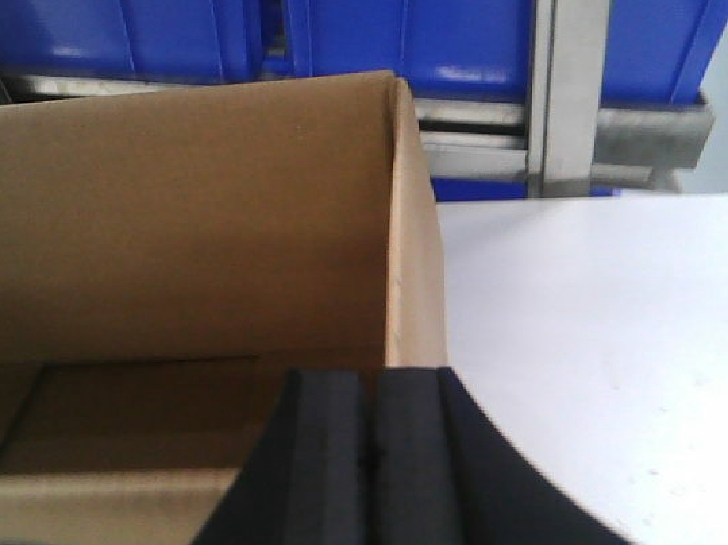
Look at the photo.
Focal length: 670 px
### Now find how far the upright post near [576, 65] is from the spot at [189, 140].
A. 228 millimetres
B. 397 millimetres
B. 397 millimetres

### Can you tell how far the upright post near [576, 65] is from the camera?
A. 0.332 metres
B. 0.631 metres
B. 0.631 metres

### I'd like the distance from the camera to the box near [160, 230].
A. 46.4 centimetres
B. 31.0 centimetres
A. 46.4 centimetres

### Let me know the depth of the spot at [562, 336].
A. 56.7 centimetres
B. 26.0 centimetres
A. 56.7 centimetres

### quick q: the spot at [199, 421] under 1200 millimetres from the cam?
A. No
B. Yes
B. Yes

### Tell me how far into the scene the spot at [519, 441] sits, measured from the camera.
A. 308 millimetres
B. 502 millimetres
B. 502 millimetres

